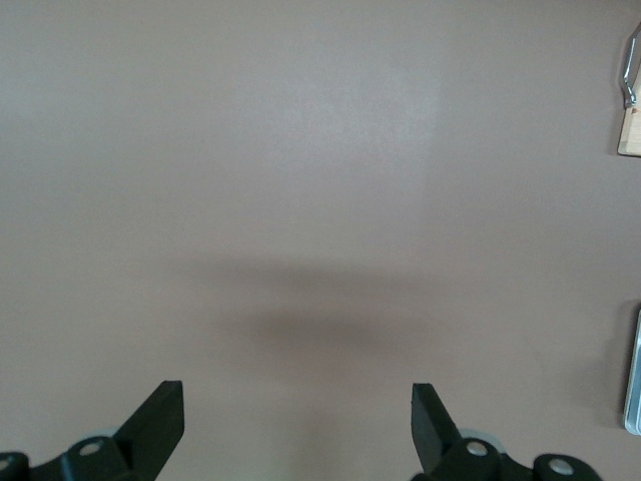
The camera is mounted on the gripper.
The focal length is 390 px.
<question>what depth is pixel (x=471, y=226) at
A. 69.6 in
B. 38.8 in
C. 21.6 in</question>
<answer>C.</answer>
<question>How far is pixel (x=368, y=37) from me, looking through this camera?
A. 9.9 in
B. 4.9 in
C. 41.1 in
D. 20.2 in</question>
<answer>D.</answer>
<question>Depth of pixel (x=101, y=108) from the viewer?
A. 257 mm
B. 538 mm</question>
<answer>B.</answer>
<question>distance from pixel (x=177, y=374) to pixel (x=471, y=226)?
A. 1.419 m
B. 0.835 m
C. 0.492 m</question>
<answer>C.</answer>
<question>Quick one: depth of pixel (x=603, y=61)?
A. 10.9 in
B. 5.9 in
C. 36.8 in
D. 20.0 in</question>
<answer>D.</answer>
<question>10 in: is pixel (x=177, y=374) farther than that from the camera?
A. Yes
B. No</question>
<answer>A.</answer>
